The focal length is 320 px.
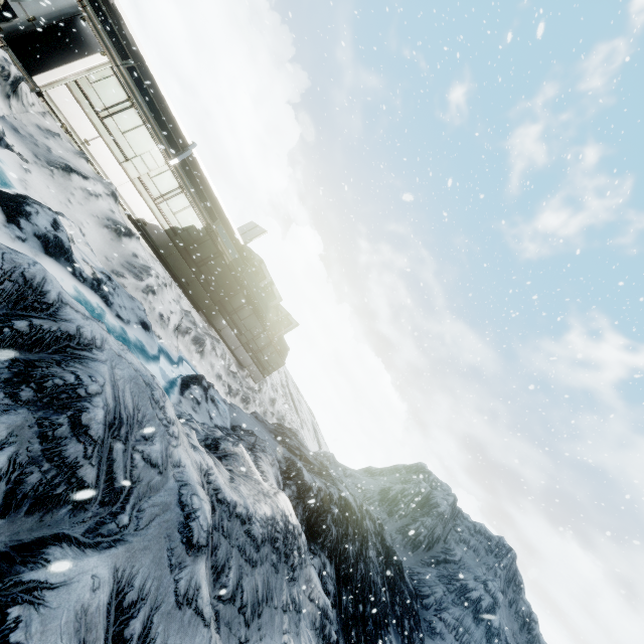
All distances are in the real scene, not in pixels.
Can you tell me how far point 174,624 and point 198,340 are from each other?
42.1 feet

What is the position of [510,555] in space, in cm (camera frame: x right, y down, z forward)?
(1701, 2109, 2903)

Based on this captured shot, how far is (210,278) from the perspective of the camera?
1800 cm

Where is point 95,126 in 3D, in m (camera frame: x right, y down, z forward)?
(-9.08, -7.83, 12.88)

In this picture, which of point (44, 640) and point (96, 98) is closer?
point (44, 640)

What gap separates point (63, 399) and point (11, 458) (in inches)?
17.8

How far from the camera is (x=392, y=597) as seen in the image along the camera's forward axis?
58.4ft

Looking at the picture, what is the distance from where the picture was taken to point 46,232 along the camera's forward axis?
6.71m

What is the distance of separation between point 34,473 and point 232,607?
257cm

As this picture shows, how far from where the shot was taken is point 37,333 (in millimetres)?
2391

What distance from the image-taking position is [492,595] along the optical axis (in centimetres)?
2241

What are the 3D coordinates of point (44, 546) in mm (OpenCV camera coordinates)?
(-1534, 1244, 1781)

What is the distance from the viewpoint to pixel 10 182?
759cm

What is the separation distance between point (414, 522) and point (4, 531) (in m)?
32.4

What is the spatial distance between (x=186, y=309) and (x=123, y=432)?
14.8 metres

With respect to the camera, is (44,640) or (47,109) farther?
(47,109)

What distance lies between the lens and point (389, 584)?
59.9 ft

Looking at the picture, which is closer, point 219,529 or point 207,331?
point 219,529

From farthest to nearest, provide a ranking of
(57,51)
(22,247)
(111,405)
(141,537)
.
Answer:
(57,51)
(22,247)
(111,405)
(141,537)

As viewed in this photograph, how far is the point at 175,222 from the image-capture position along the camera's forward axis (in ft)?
52.1

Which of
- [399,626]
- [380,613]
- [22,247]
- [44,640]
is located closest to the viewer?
[44,640]

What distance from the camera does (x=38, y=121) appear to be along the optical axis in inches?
426

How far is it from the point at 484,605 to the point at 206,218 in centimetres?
3036
